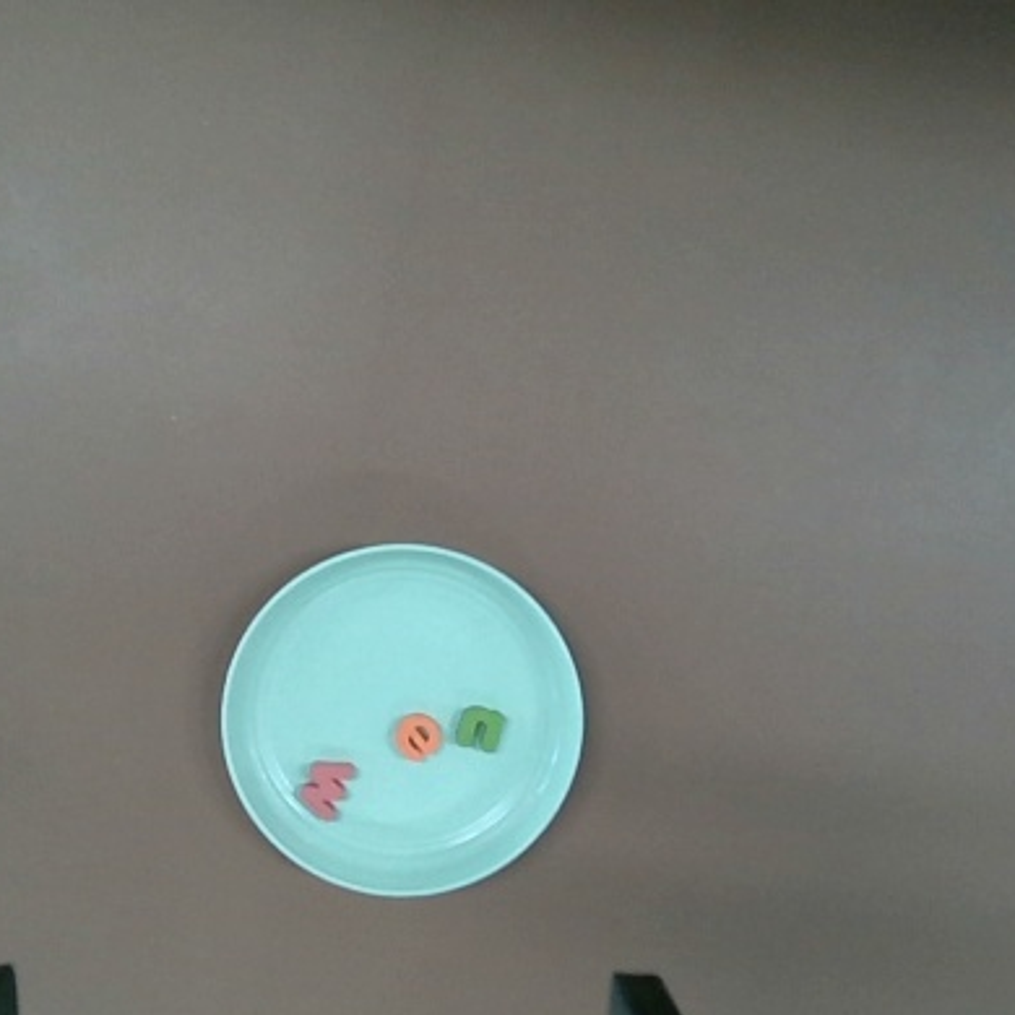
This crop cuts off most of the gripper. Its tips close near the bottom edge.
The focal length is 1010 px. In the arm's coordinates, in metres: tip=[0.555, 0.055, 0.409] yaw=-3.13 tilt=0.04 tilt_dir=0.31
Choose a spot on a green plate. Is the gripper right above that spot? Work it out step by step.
Green plate: at (383, 638)
Going straight down, the gripper lands at: (388, 643)
Gap right in the picture ~ -0.002 m
Gap up in the picture ~ 0.003 m
Picture right, in the arm's axes = (cos(yaw), sin(yaw)) = (cos(-3.13), sin(-3.13)) = (-1.000, -0.012)
Picture up, in the arm's axes = (-sin(yaw), cos(yaw)) = (0.012, -1.000)
Move = gap right * picture right + gap up * picture up = -0.002 * (-1.000, -0.012) + 0.003 * (0.012, -1.000) = (0.002, -0.003) m
Goal = tip + move = (0.555, 0.055) + (0.002, -0.003) = (0.557, 0.052) m
Length of the move = sqrt(0.002**2 + (-0.003)**2) = 0.004 m
Lined up (within 0.02 m)? 0.004 < 0.02, so yes
